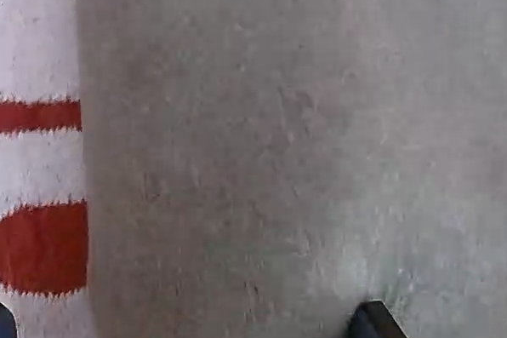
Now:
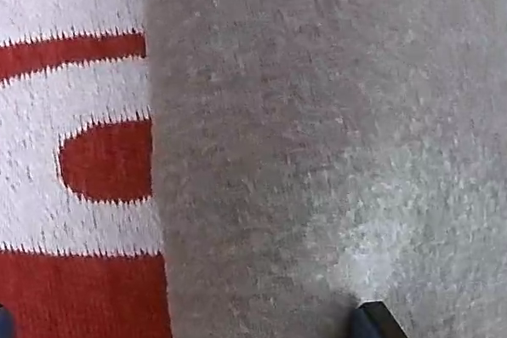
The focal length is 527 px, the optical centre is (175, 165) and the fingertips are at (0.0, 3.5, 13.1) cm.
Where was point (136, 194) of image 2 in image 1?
[67, 286]
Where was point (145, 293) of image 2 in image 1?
out of view
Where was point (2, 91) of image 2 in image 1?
out of view
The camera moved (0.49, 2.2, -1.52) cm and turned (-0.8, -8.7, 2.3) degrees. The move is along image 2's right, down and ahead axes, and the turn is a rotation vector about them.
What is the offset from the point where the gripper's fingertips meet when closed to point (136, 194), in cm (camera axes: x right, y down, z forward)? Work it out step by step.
In image 1: (67, 286)
Lens distortion: small
Corrected for the turn = (67, 286) rotated by (0.8, 8.7, -2.3) degrees = (153, 279)
Shift in y = 279 - 194 = 85 px
Pixels from centre = 279 - 165 = 114 px
Depth = (focal length * move down - pixels from centre * move ahead) / shift = (527 * 2.2 - 114 * (-1.52)) / 85 = (1159.4 - (-173.28)) / 85 = 1332.68 / 85 = 15.7 cm
Right of the camera = (x - centre x) * depth / focal length = (136 - 175) * 15.7 / 527 = -1.2 cm
Down from the camera = (y - centre y) * depth / focal length = (194 - 165) * 15.7 / 527 = 0.9 cm
Offset = (right, down, depth) - fingertips = (-1.2, 0.9, 15.7) - (0.0, 3.5, 13.1) = (-1.2, -2.6, 2.6) cm
Between the fingers? no
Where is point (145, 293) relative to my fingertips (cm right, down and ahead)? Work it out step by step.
In image 1: out of view, so can't triangulate
Depth ≈ 14.2 cm
Right of the camera = (x - centre x) * depth / focal length = (145 - 175) * 14.2 / 527 = -0.8 cm
Down from the camera = (y - centre y) * depth / focal length = (293 - 165) * 14.2 / 527 = 3.4 cm
Offset = (right, down, depth) - fingertips = (-0.8, 3.4, 14.2) - (0.0, 3.5, 13.1) = (-0.8, -0.1, 1.1) cm
Between the fingers? maybe
